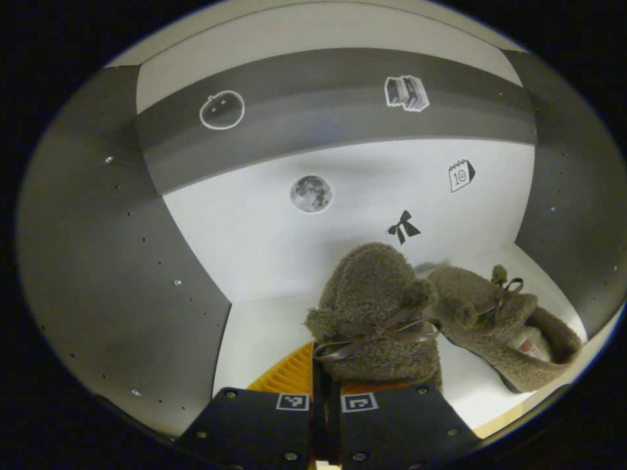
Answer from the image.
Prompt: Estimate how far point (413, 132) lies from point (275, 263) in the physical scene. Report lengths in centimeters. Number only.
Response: 23

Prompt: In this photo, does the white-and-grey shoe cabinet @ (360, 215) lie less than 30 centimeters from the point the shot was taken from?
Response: yes

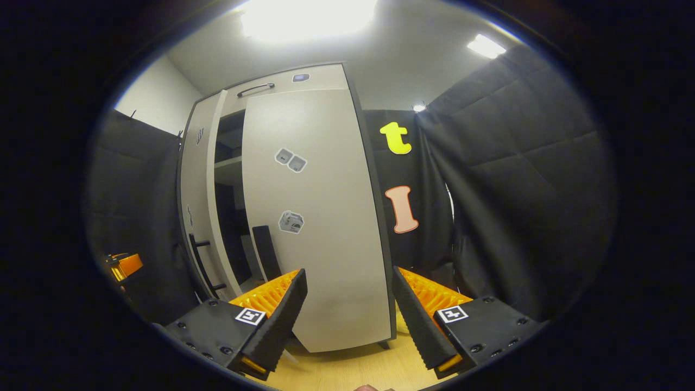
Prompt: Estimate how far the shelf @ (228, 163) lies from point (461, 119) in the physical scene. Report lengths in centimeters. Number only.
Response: 110

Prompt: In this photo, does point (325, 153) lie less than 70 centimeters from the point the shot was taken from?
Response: yes

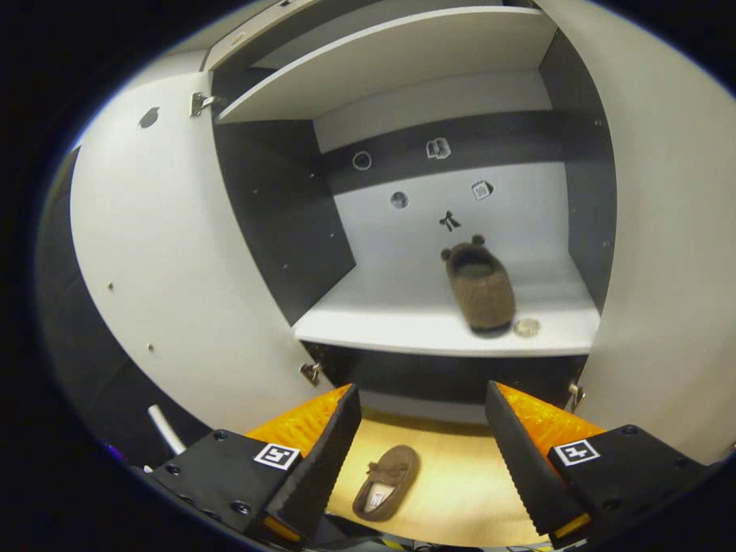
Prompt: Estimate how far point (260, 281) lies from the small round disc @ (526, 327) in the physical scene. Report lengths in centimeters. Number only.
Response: 39

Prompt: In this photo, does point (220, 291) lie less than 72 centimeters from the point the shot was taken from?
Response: yes

